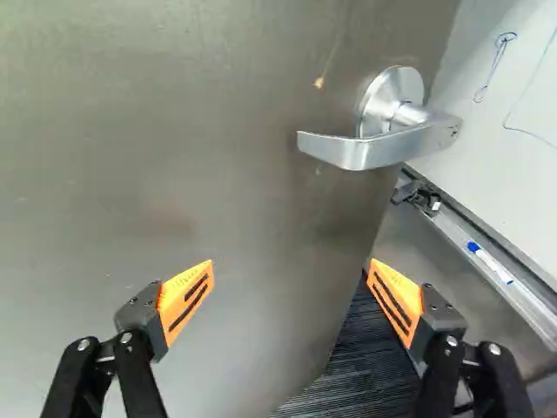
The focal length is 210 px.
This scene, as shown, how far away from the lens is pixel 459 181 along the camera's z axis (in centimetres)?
59.8

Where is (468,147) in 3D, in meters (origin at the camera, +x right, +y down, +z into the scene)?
(0.502, -0.192, 0.562)

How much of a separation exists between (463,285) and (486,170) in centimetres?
41.5

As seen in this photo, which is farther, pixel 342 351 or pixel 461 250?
pixel 342 351

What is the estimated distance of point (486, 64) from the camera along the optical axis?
49.2cm

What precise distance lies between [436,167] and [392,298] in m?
0.711

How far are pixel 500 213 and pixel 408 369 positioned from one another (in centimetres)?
77.3

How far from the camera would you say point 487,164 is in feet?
1.696

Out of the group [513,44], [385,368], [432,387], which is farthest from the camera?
[385,368]

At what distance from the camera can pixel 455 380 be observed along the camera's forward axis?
0.088 meters

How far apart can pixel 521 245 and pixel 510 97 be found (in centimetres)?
33.3

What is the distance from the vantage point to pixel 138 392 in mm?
80

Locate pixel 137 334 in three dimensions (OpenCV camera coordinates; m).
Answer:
(-0.073, 0.058, 0.102)

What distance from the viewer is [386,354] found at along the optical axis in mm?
931

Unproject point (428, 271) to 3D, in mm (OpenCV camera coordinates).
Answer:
(598, 226, 865)

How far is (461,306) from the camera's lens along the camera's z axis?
2.358 feet

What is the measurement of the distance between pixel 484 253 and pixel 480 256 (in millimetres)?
12

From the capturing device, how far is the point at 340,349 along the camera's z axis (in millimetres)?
950

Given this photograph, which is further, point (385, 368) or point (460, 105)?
point (385, 368)

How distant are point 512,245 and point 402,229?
560mm

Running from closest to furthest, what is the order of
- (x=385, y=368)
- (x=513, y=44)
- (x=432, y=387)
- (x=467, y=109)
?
(x=432, y=387)
(x=513, y=44)
(x=467, y=109)
(x=385, y=368)

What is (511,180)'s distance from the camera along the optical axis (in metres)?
0.467
